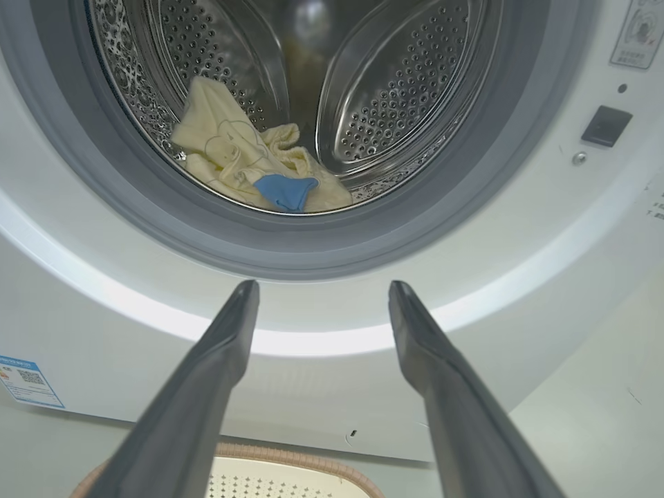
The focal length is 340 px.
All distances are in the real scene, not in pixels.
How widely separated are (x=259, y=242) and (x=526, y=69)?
217 millimetres

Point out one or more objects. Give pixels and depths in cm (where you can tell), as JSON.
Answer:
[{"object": "clothes", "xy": [234, 162], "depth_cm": 37.8}, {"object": "steel drum", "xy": [393, 90]}, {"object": "blue sticker", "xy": [21, 379], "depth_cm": 37.9}, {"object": "grey gasket ring", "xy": [297, 241]}]

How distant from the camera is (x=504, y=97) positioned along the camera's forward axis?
0.652 ft

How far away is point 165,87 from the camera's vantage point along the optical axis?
0.366 meters

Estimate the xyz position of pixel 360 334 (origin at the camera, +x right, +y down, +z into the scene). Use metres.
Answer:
(0.026, 0.079, 0.314)

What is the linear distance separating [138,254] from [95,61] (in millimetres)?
147

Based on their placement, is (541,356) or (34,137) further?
(541,356)

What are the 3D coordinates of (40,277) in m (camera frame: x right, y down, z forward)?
(-0.243, 0.024, 0.270)

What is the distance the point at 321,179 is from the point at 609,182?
28.6cm

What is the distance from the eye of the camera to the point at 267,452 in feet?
1.097

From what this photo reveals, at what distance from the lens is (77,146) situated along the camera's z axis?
8.54 inches

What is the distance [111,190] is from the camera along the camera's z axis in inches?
9.36

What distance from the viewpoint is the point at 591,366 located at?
71.9 centimetres

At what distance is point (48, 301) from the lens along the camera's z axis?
0.289 metres

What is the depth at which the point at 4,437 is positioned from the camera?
0.409m

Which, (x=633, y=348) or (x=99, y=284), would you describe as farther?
(x=633, y=348)

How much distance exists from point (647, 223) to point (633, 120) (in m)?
0.070

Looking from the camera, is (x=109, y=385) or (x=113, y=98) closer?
(x=113, y=98)
